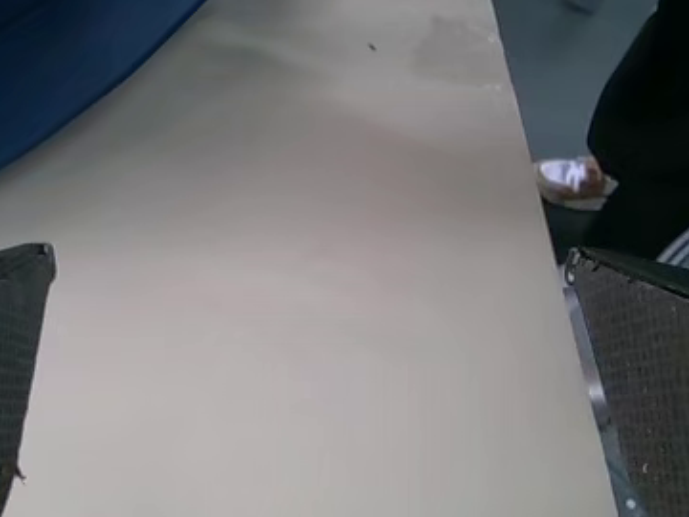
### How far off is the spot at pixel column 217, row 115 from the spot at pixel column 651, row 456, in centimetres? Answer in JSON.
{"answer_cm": 29.5}

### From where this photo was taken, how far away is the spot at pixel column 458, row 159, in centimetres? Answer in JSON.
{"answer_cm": 37.5}

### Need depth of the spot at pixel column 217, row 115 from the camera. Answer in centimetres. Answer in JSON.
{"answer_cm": 35.4}

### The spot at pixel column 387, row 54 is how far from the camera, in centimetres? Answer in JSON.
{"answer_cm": 41.0}

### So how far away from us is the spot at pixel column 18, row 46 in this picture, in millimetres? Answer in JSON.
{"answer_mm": 330}

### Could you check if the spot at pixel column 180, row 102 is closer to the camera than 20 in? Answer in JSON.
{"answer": true}

